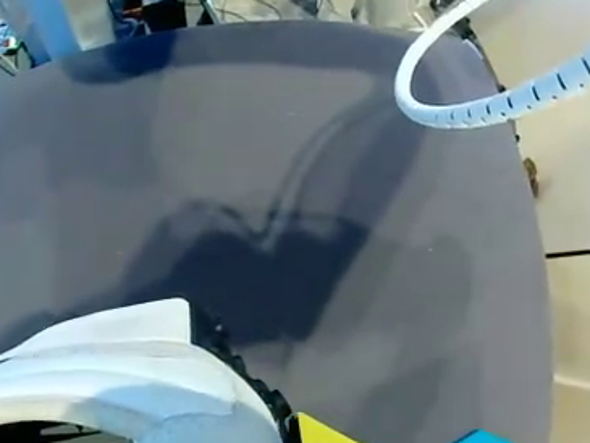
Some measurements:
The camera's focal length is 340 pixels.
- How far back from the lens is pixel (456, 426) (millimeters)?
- Somewhere near 386 millimeters.
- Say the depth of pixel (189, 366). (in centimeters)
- Maybe 7.5 centimeters.
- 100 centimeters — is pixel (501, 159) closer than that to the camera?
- yes
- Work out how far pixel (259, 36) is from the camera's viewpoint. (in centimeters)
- Somewhere near 41.7 centimeters.
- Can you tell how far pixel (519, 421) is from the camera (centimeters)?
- Depth: 42.4 centimeters.
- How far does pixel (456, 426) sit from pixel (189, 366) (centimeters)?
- I get 47.7 centimeters.
